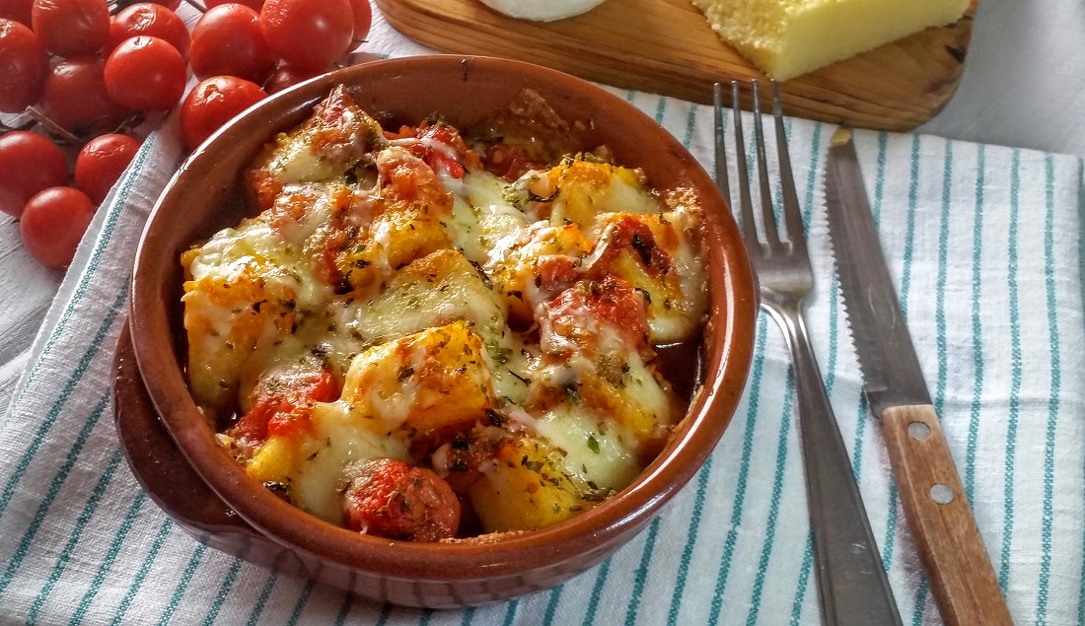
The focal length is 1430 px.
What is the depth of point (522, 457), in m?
0.347
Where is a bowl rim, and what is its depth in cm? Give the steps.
Pixel: (468, 553)
Edge pixels: (142, 376), (746, 371)
Size in the image = √((746 − 142)² + (376 − 371)²) = 604 px
Real size ≈ 15.0 cm
Distance = focal length × real size / size in the image = 1430 × 15.0 / 604 = 35.5 cm
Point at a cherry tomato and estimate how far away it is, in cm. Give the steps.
Pixel: (80, 97)
Edge pixels: (52, 71), (114, 126)
Size in the image = √((114 − 52)² + (126 − 71)²) = 83 px
Real size ≈ 2.9 cm
Distance = focal length × real size / size in the image = 1430 × 2.9 / 83 = 50.0 cm
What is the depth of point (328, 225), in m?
0.385
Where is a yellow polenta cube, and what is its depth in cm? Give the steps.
Pixel: (422, 383)
Edge pixels: (343, 394), (488, 374)
Size in the image = √((488 − 343)² + (394 − 374)²) = 146 px
Real size ≈ 3.6 cm
Distance = focal length × real size / size in the image = 1430 × 3.6 / 146 = 35.3 cm
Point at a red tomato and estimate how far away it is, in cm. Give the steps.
Pixel: (399, 501)
Edge pixels: (346, 488), (459, 517)
Size in the image = √((459 − 346)² + (517 − 488)²) = 117 px
Real size ≈ 2.8 cm
Distance = focal length × real size / size in the image = 1430 × 2.8 / 117 = 34.2 cm
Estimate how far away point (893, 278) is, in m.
0.482
